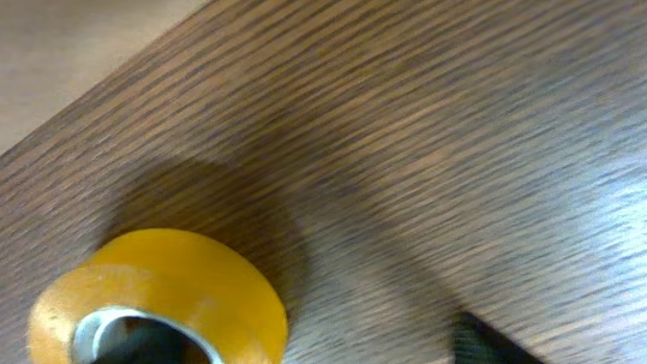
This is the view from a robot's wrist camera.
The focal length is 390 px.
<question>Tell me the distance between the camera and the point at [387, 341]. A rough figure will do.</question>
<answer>100 mm.</answer>
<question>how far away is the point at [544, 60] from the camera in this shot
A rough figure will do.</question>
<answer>77 mm.</answer>
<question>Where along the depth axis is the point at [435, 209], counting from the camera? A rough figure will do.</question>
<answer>88 mm.</answer>
